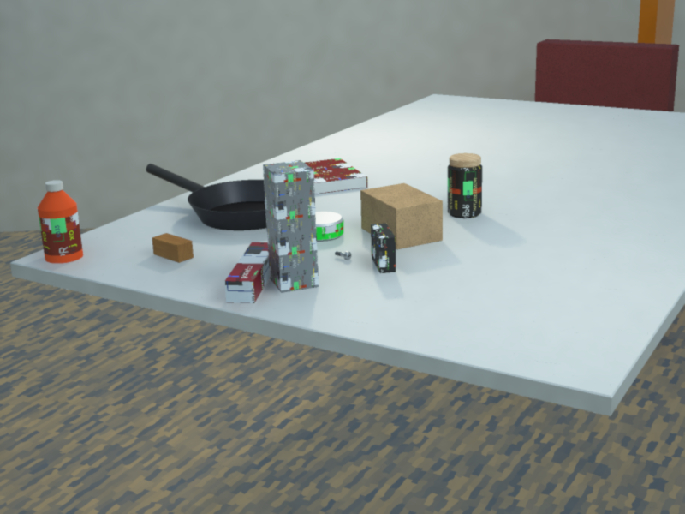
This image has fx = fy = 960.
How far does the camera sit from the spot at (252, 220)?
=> In camera coordinates, the spot at (252, 220) has a depth of 188 cm.
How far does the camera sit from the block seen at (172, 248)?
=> In camera coordinates, the block seen at (172, 248) has a depth of 174 cm.
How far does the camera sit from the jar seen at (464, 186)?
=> In camera coordinates, the jar seen at (464, 186) has a depth of 190 cm.
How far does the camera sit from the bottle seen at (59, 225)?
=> In camera coordinates, the bottle seen at (59, 225) has a depth of 173 cm.
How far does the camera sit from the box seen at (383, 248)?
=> In camera coordinates, the box seen at (383, 248) has a depth of 164 cm.
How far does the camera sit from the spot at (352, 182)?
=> In camera coordinates, the spot at (352, 182) has a depth of 215 cm.
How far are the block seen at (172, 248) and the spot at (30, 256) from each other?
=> Measured point to point, the block seen at (172, 248) and the spot at (30, 256) are 28 cm apart.
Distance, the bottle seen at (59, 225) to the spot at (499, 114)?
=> The 3D distance between the bottle seen at (59, 225) and the spot at (499, 114) comes to 153 cm.
